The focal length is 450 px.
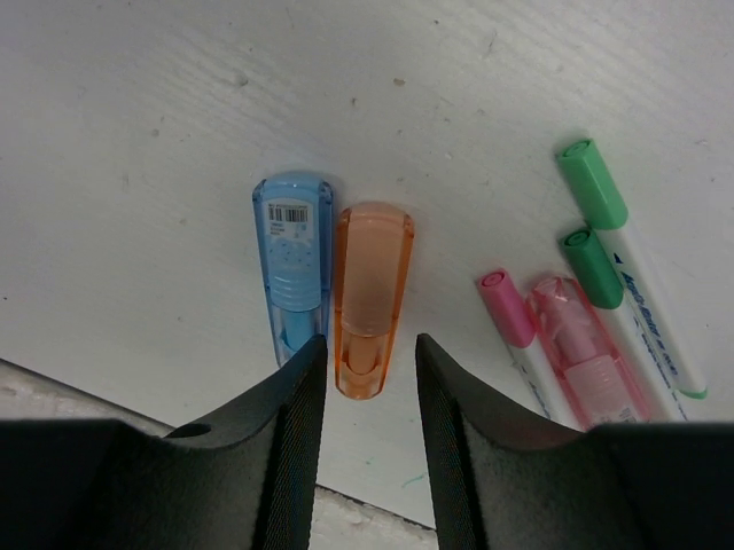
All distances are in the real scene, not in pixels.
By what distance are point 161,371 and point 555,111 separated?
0.625ft

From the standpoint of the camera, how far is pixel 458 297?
178 mm

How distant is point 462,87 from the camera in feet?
0.466

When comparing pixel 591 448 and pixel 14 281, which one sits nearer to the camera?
pixel 591 448

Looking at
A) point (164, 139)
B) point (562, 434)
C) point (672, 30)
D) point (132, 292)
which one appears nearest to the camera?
point (562, 434)

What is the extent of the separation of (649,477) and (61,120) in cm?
18.8

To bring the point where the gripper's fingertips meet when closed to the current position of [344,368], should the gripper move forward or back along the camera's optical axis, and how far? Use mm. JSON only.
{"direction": "forward", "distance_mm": 35}

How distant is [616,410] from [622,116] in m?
0.120

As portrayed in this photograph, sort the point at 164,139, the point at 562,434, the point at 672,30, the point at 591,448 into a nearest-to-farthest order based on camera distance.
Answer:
the point at 591,448 < the point at 562,434 < the point at 672,30 < the point at 164,139

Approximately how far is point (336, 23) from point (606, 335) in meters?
0.149

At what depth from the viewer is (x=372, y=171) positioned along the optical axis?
15.6 cm

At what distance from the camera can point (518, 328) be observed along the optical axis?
17.4 cm

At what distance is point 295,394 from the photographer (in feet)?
0.314

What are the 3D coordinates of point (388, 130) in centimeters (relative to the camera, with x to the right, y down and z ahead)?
(0.4, -5.0, 14.9)

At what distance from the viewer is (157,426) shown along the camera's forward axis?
218mm

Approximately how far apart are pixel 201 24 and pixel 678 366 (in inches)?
8.52

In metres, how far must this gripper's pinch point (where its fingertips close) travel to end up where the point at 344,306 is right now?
0.024

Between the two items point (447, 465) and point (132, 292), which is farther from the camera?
point (132, 292)

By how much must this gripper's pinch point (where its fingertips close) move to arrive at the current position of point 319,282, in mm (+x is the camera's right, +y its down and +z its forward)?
(-19, -18, 16)

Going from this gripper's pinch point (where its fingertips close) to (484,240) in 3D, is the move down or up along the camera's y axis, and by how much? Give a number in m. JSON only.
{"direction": "up", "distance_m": 0.033}

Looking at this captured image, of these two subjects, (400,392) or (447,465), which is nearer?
(447,465)

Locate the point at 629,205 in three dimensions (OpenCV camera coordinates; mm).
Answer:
(89, -27, 158)

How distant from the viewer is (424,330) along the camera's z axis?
0.186 m

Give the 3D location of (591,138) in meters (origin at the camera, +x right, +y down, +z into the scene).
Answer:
(0.071, -0.047, 0.147)

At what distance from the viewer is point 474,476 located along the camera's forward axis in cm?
6.5

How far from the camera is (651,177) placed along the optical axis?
15.3 centimetres

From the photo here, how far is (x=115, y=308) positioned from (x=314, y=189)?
4.12 inches
